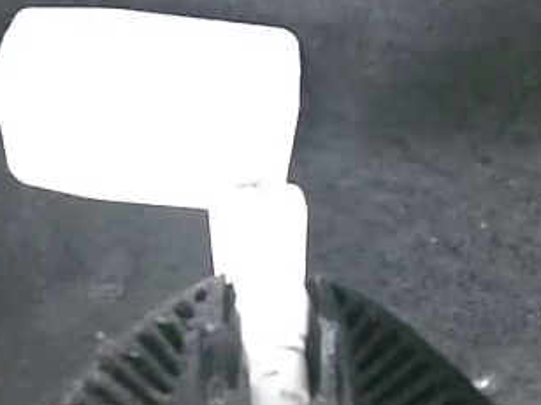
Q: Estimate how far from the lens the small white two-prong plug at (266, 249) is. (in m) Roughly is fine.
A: 0.13 m
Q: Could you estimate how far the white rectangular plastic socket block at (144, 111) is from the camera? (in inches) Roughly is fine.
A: 5 in
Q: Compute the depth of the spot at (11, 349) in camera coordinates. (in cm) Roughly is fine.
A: 20 cm
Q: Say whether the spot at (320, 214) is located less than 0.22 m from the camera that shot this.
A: yes
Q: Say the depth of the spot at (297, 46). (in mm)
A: 140 mm
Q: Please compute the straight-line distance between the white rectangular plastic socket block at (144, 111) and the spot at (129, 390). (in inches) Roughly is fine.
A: 2 in
